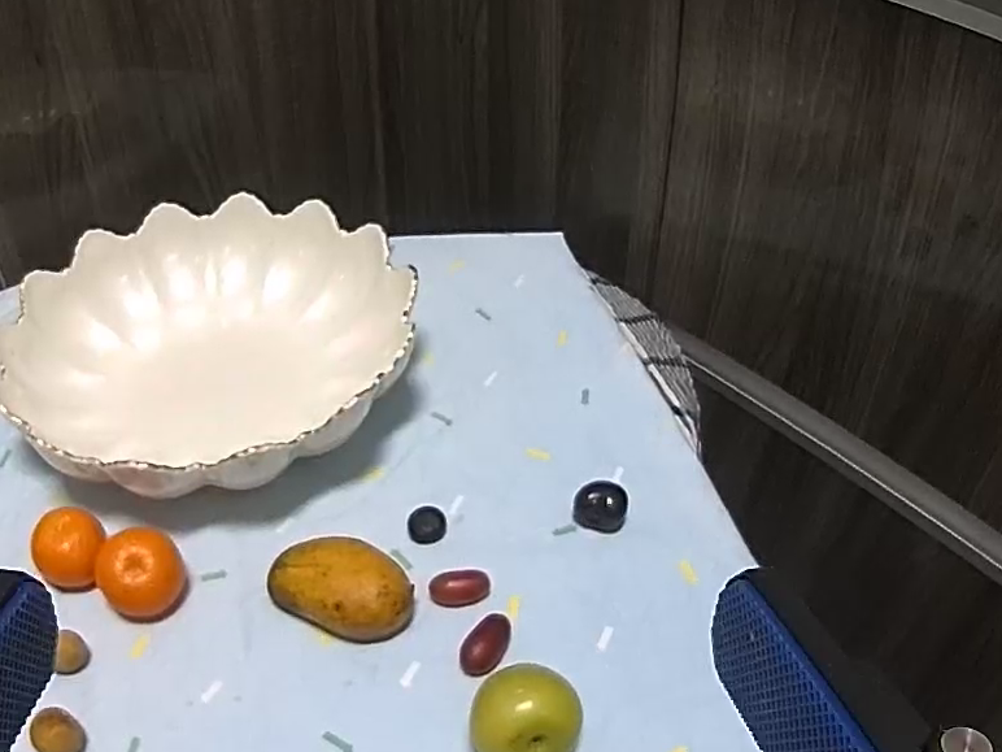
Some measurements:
the green apple seen at (x=526, y=709) is the destination; in depth from the camera, the scalloped white ceramic bowl seen at (x=223, y=346) goes closer
To reach the mango seen at (x=345, y=586), the green apple seen at (x=526, y=709) would have to move horizontally in the image, toward the left.
direction to move the scalloped white ceramic bowl seen at (x=223, y=346) to reach the green apple seen at (x=526, y=709), left or right: right
With the scalloped white ceramic bowl seen at (x=223, y=346) as reference, camera depth of the mango seen at (x=345, y=586): closer.
The way the mango seen at (x=345, y=586) must go, vertically in the frame, to land at the green apple seen at (x=526, y=709) is down.
In this shot, the vertical image direction of the green apple seen at (x=526, y=709) with respect to the scalloped white ceramic bowl seen at (x=223, y=346) is down.
